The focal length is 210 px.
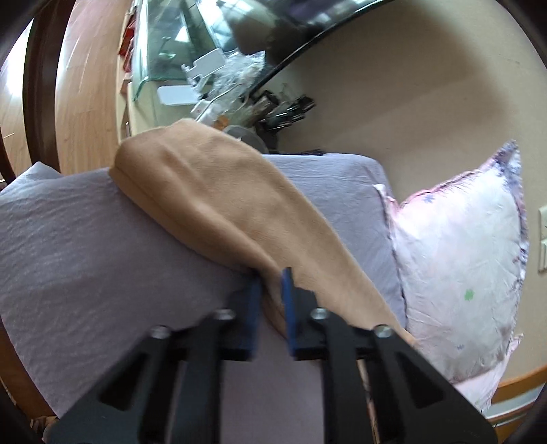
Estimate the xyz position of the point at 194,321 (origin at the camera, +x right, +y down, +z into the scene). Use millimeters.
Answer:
(-42, 53, 98)

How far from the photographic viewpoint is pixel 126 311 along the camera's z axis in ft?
0.25

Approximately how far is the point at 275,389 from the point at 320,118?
2.174 ft

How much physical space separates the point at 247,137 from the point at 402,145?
1.477ft

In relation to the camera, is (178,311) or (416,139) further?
(416,139)

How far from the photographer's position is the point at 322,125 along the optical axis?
58.9 centimetres

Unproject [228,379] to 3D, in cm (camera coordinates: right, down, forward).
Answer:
(-2.7, 9.4, 9.9)

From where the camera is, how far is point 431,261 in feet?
0.97

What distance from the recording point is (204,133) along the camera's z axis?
138mm

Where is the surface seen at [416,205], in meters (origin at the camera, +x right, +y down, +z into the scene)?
(0.283, -0.035, 0.344)

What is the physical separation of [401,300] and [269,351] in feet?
1.08

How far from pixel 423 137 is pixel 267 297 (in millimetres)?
545

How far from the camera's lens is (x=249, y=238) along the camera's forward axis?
129mm

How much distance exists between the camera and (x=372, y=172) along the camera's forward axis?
380 mm

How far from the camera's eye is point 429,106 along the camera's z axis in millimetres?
363

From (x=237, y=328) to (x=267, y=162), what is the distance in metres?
0.13

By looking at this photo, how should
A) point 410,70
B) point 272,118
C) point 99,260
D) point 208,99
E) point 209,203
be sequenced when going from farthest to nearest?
point 272,118 > point 208,99 > point 410,70 > point 209,203 > point 99,260

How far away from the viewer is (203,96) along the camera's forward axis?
545 mm

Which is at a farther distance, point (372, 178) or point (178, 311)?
point (372, 178)

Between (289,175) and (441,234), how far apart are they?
0.31m

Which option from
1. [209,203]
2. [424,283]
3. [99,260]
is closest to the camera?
[99,260]

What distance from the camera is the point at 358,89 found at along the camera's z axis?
469 millimetres
